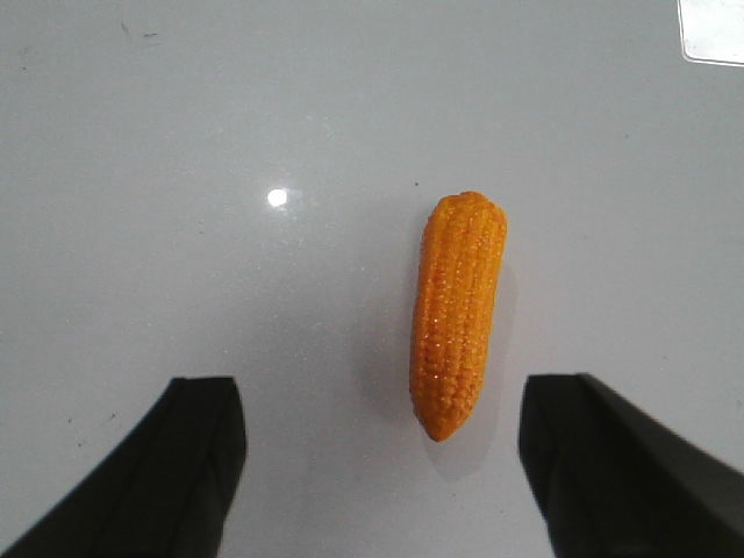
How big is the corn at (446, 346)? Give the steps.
True span: about 13.5 cm
Endpoints: (432, 439), (471, 192)
Span in the image = sqrt((471 - 432)^2 + (439 - 192)^2) = 250 px
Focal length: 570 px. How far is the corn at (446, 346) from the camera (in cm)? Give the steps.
Depth = focal length * true span / span in the image = 570 * 13.5 / 250 = 30.8 cm
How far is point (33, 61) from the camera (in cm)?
42.2
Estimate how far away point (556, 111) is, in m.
0.394
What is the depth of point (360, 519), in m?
0.291
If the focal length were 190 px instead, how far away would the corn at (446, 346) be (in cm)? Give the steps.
Depth = focal length * true span / span in the image = 190 * 13.5 / 250 = 10.3 cm
